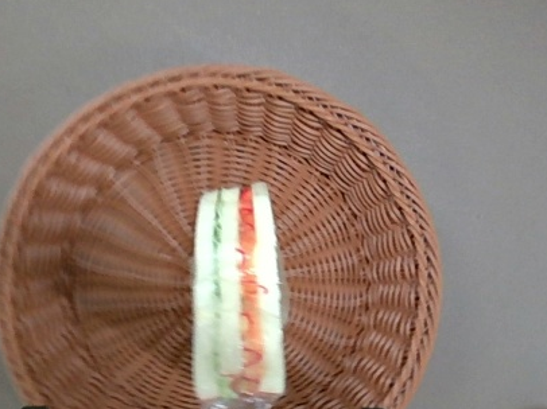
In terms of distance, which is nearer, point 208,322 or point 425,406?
point 208,322

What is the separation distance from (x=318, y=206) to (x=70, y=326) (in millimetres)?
199

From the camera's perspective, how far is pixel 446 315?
40.4 centimetres

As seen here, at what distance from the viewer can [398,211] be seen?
0.345m

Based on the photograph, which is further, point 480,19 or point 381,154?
point 480,19

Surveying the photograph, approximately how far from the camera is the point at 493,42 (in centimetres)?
40.7

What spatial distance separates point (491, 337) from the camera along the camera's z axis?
0.407 metres

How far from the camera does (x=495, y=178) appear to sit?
407 mm

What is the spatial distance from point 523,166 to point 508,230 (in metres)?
0.050

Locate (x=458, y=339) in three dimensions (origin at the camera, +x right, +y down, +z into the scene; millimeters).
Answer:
(144, 106, 405)

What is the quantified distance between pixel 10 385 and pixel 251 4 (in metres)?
0.336

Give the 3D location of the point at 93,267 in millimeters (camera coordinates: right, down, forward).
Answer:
(-131, 46, 371)

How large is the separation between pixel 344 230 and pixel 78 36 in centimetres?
23.7

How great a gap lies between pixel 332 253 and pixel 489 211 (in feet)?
0.424

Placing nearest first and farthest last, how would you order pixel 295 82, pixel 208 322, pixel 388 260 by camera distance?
pixel 208 322 → pixel 295 82 → pixel 388 260

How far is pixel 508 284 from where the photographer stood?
40.8cm

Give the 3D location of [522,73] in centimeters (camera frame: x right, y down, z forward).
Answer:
(18.5, -9.7, 40.9)

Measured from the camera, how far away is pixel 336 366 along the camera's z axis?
0.380 meters

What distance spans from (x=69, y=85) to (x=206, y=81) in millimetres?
117

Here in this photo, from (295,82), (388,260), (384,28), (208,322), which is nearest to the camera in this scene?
(208,322)

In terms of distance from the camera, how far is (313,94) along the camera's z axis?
338mm

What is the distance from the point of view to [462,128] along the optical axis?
40.5 cm

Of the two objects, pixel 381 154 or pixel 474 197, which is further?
pixel 474 197
